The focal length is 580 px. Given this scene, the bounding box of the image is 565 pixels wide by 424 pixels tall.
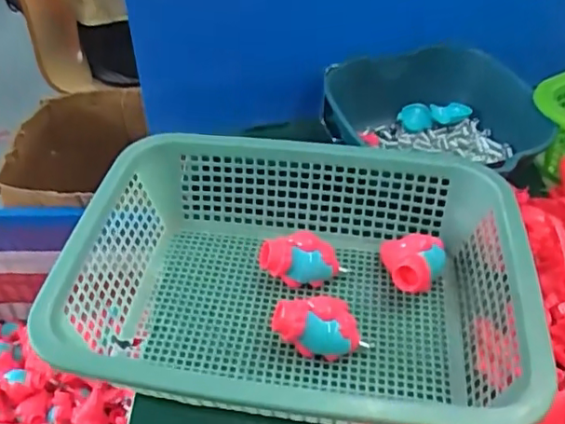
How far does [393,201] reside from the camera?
55.1 centimetres

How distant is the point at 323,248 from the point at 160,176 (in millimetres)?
172

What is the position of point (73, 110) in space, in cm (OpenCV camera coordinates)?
(-46.3, -22.5, 127.2)

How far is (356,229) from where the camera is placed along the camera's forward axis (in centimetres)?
56.8

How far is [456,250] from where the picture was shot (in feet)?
1.76

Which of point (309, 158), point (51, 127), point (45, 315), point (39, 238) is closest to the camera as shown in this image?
point (45, 315)

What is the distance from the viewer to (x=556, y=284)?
518mm

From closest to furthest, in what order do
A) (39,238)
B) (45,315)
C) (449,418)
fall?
(449,418) → (45,315) → (39,238)

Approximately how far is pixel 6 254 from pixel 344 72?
74.3cm

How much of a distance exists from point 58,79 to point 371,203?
0.95 metres

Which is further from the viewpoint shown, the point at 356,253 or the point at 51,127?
the point at 51,127

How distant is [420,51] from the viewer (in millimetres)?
662

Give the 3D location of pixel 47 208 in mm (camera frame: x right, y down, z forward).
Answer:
(-425, -7, 1033)

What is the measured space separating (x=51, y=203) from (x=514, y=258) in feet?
2.74

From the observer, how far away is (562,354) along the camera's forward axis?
1.474 feet

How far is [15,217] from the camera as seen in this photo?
1.03 meters

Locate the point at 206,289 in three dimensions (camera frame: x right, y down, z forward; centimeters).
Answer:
(-7.2, 7.3, 54.1)

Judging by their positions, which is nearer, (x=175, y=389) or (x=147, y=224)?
(x=175, y=389)

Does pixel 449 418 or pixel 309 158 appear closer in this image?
pixel 449 418

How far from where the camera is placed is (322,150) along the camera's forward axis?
53.9 cm

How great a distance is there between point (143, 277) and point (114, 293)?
4.7 centimetres

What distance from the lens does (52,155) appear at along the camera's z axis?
4.323ft

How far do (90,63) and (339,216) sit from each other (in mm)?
943
